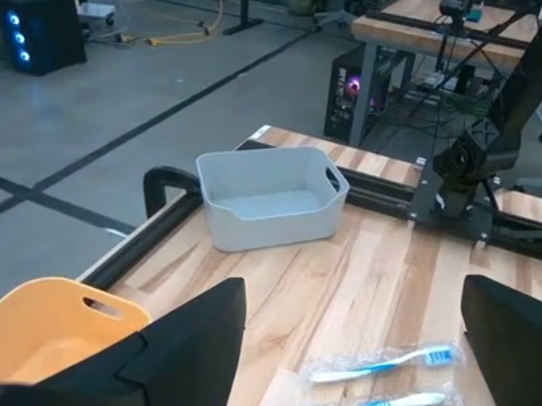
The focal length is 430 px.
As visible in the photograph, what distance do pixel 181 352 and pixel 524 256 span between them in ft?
2.16

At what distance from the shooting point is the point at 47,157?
242.3 cm

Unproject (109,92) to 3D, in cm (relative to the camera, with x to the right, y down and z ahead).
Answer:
(-111.6, -77.4, 317.3)

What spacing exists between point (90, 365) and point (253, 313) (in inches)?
17.76

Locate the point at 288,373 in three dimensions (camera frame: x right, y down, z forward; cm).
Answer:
(1.9, 17.6, 43.9)

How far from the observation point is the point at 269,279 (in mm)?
550

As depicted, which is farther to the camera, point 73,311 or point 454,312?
point 454,312

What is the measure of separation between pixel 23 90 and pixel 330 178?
3081 millimetres

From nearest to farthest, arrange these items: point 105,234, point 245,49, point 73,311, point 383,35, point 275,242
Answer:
1. point 73,311
2. point 275,242
3. point 383,35
4. point 105,234
5. point 245,49

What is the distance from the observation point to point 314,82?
3.58 metres

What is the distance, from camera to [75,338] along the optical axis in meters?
0.46

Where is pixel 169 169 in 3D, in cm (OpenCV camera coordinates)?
(-15.1, -5.0, 67.3)

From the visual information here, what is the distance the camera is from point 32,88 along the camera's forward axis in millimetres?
3150

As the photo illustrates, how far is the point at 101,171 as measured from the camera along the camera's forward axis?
232.4cm

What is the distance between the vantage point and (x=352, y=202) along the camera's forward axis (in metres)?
0.69

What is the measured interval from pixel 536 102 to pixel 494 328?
0.51m

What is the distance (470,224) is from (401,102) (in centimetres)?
235.0

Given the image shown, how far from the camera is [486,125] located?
1.793 ft

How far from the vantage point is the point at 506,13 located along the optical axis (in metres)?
2.09

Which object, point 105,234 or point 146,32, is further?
point 146,32

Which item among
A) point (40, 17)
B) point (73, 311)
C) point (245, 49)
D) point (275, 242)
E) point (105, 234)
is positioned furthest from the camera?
point (245, 49)

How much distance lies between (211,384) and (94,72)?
376.9cm

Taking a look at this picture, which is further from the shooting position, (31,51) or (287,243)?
(31,51)
